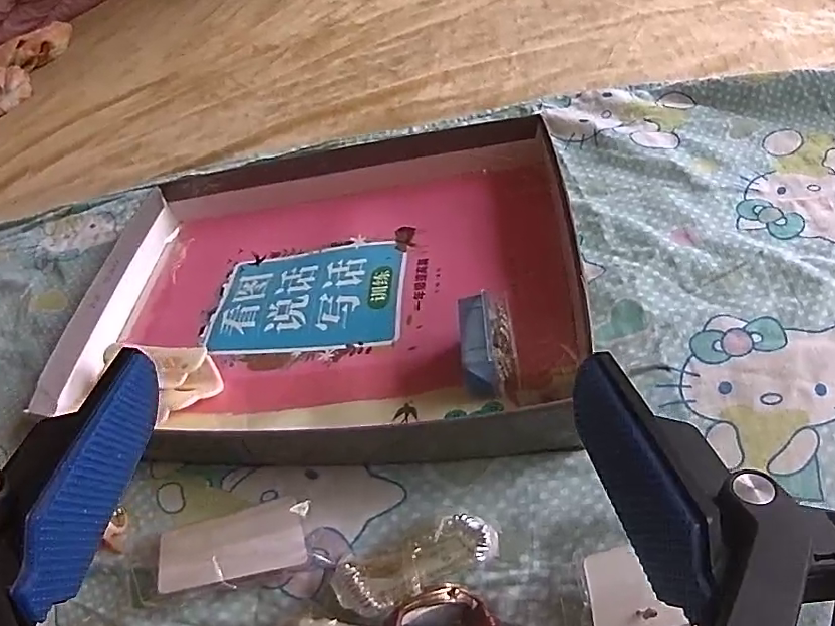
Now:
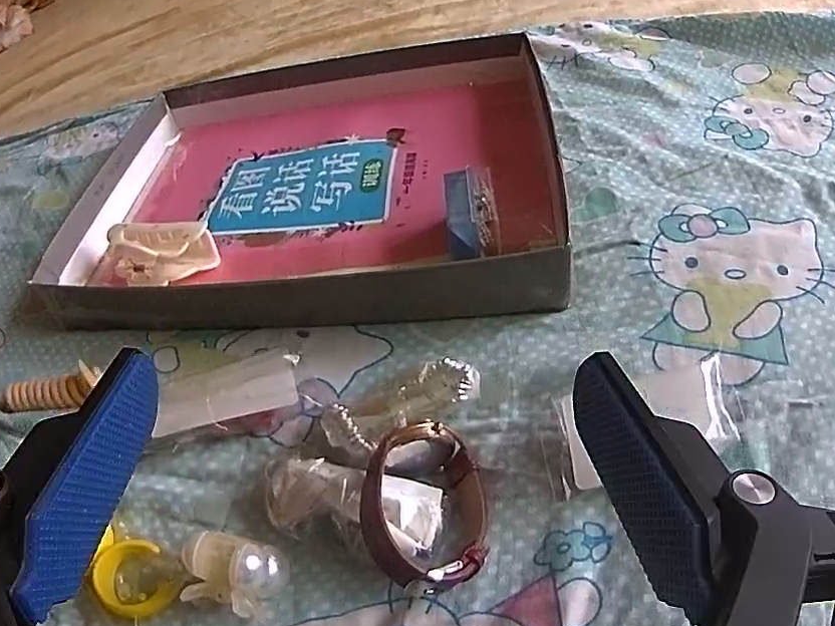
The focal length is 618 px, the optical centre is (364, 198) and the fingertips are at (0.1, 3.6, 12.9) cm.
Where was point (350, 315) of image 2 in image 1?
[361, 453]
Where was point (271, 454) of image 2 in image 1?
[283, 608]
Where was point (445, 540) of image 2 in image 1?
out of view
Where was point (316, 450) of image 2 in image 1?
[328, 611]
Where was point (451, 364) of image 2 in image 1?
[467, 522]
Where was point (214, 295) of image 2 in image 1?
[215, 441]
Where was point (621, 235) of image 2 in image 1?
[650, 358]
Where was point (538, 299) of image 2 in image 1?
[560, 440]
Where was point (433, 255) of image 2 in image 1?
[447, 387]
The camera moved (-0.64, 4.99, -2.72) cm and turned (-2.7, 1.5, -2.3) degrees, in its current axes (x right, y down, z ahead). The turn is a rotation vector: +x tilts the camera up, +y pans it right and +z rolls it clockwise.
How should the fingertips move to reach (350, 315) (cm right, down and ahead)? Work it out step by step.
In image 1: (361, 453)
Lens distortion: too large to triangulate
Estimated depth ≈ 29.7 cm
Right of the camera = (x − centre x) × depth / focal length = (350 − 364) × 29.7 / 618 = -0.7 cm
Down from the camera = (y − centre y) × depth / focal length = (315 − 198) × 29.7 / 618 = 5.6 cm
From the fingertips = (right, down, depth) − fingertips = (-0.7, 5.6, 29.7) − (0.1, 3.6, 12.9) = (-0.8, 2.0, 16.8) cm
Between the fingers? no
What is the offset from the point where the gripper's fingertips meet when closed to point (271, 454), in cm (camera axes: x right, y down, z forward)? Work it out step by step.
In image 1: (283, 608)
Lens distortion: too large to triangulate
Estimated depth ≈ 25.5 cm
Right of the camera ≈ -4.1 cm
Down from the camera ≈ 11.4 cm
From the fingertips = (right, down, depth) − fingertips = (-4.1, 11.4, 25.5) − (0.1, 3.6, 12.9) = (-4.2, 7.8, 12.6) cm
Between the fingers? no
